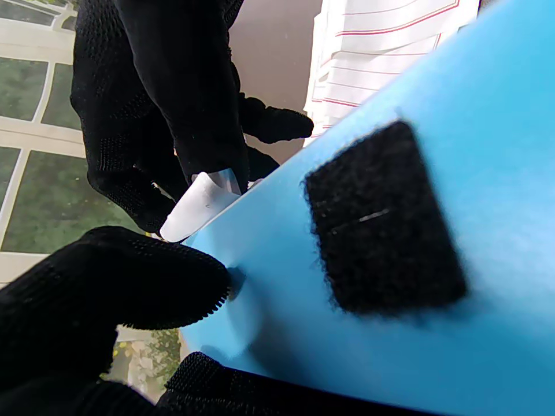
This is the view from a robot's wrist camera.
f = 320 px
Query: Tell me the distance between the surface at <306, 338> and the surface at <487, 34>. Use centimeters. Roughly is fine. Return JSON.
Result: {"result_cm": 7}
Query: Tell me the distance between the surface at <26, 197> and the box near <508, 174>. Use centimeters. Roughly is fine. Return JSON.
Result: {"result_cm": 59}
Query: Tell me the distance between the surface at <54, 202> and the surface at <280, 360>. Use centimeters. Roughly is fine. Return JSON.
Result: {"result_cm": 54}
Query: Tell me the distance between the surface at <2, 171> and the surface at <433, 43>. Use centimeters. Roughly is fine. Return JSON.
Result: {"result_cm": 60}
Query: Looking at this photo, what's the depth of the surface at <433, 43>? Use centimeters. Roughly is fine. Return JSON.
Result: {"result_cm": 26}
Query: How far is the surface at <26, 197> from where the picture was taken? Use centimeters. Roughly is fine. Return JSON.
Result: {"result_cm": 47}
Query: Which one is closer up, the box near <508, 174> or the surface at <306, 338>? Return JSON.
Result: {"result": "box near <508, 174>"}
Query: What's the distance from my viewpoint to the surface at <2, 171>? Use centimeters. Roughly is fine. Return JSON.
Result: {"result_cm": 48}
